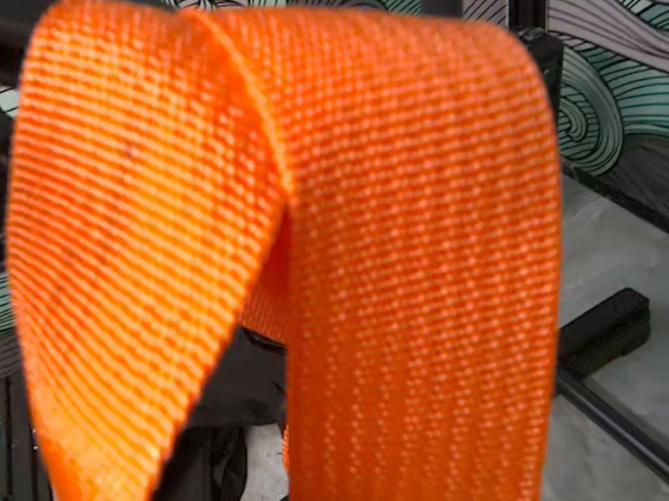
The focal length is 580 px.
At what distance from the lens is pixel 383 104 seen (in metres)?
0.074

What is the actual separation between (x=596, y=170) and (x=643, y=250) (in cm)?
14.9

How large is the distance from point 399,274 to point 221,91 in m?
0.031

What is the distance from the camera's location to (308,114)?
69 millimetres

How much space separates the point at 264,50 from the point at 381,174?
2.0 centimetres

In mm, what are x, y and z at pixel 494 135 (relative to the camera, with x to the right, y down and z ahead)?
(18, -13, 80)

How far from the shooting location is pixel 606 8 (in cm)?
73.0

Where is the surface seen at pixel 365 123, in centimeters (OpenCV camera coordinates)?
(0.3, -1.4, 7.2)

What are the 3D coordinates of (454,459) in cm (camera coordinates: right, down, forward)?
(1.5, 2.7, 8.9)

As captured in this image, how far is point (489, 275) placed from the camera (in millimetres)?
83

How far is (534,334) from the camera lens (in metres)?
0.087

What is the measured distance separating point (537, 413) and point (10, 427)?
0.706m

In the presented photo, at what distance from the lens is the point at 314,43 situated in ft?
0.239

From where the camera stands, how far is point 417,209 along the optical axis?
0.077m

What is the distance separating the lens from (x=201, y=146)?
0.064m

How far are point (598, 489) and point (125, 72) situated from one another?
566 millimetres

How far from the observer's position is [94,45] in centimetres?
6.5
